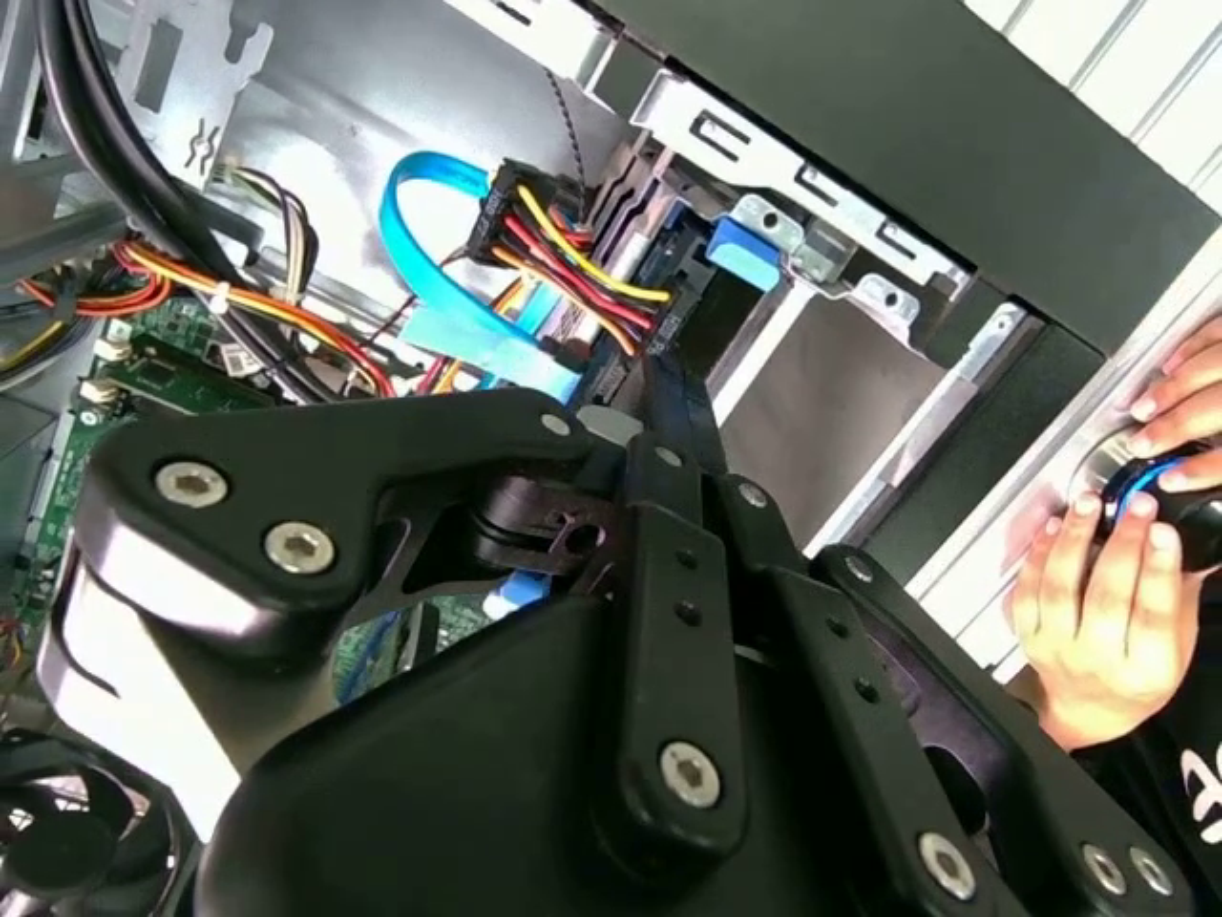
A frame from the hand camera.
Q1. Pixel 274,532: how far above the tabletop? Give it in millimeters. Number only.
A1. 266

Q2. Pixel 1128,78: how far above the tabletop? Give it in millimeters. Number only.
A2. 0

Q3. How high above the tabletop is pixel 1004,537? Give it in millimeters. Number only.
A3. 0

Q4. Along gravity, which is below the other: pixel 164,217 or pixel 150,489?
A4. pixel 164,217

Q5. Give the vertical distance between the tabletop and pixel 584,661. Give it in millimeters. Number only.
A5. 266

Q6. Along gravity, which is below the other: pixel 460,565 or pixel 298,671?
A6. pixel 460,565

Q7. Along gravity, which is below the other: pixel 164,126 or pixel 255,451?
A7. pixel 164,126

